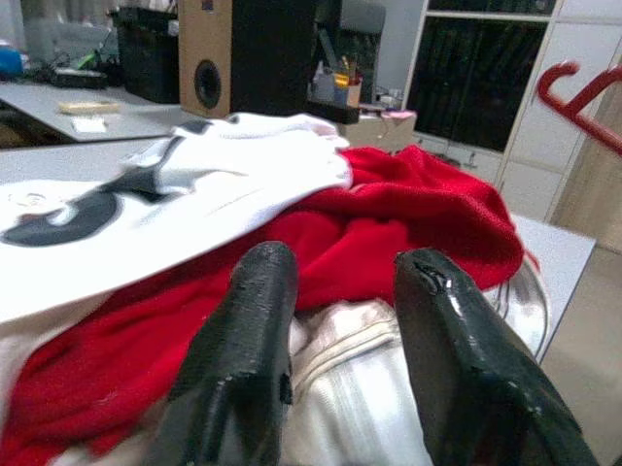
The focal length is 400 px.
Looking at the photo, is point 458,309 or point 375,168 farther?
point 375,168

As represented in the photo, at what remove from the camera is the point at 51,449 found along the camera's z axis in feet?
0.486

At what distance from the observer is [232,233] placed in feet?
0.592

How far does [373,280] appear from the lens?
0.664 feet

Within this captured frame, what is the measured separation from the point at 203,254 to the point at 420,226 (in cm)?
13.4

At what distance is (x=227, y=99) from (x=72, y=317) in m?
0.857

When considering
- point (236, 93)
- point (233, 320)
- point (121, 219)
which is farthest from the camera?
point (236, 93)

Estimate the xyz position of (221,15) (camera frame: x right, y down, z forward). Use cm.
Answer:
(-20.6, -48.7, 85.9)

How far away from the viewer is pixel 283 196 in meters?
0.202

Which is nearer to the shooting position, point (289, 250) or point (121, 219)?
point (289, 250)

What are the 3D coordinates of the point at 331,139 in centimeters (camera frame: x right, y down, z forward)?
(1.4, -7.9, 32.4)

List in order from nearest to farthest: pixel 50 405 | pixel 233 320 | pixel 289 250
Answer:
pixel 233 320 → pixel 289 250 → pixel 50 405

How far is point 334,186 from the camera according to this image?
229mm

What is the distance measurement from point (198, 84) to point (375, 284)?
951 mm

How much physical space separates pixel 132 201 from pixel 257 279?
0.534 feet

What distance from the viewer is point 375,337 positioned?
0.168 m

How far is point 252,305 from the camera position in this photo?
0.071 meters

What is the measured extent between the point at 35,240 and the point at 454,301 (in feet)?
0.600

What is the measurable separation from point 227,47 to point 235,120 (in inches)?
27.21

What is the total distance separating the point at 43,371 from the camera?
0.482 feet

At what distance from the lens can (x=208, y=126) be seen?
0.900ft

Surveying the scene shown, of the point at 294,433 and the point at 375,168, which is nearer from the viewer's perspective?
the point at 294,433

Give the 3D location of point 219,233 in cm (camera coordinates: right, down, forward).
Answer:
(-4.3, -0.1, 17.8)
